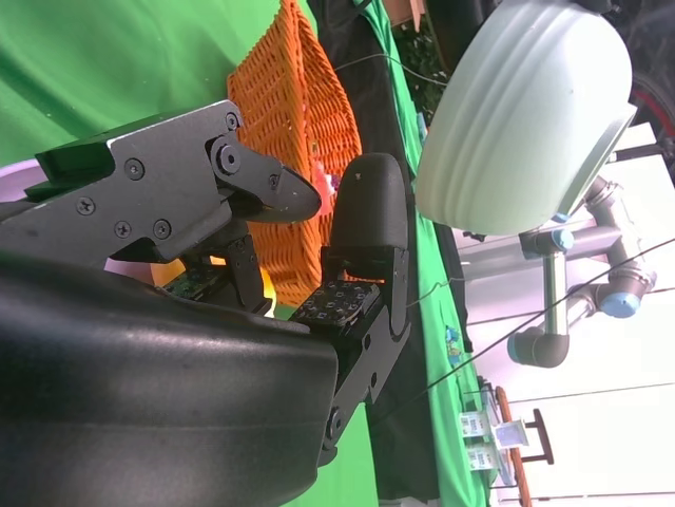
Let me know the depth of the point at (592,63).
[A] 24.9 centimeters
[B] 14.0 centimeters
[A]
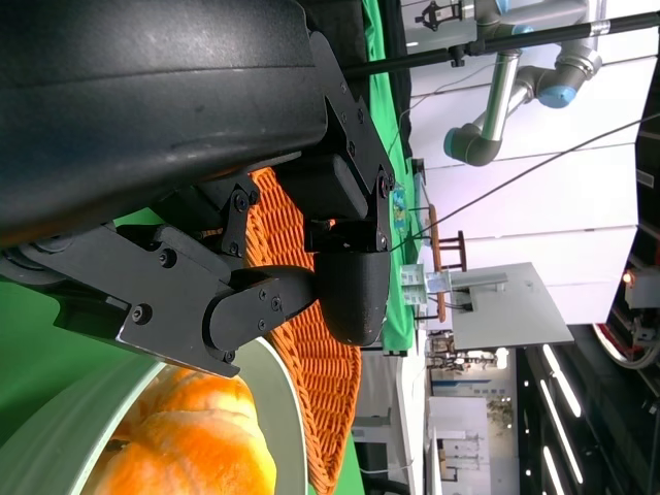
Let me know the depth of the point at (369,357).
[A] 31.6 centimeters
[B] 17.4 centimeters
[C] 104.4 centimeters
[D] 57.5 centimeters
[C]
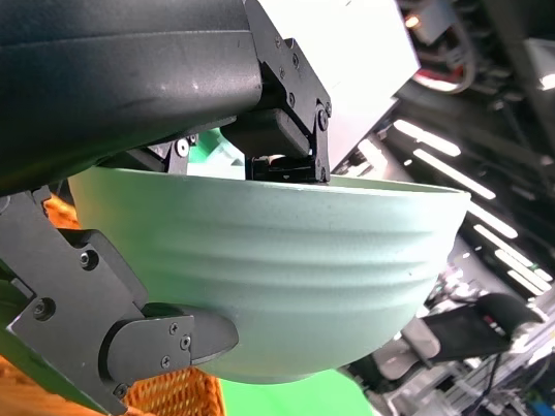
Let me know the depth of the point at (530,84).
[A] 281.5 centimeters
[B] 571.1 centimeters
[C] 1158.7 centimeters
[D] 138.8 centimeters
[A]
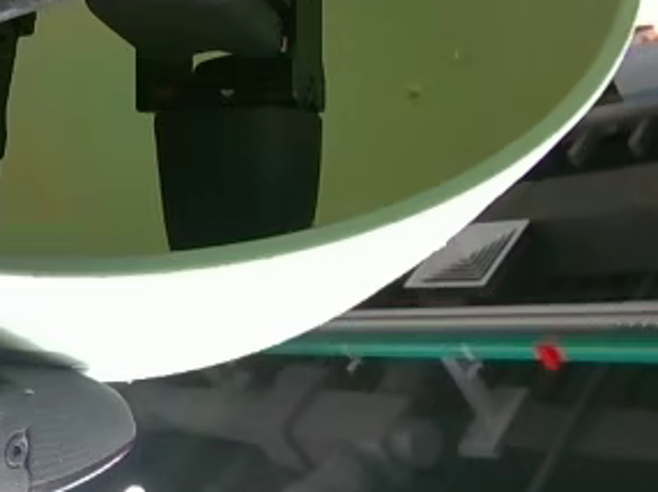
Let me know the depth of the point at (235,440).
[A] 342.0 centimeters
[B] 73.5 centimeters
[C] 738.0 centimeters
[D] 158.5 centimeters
[A]
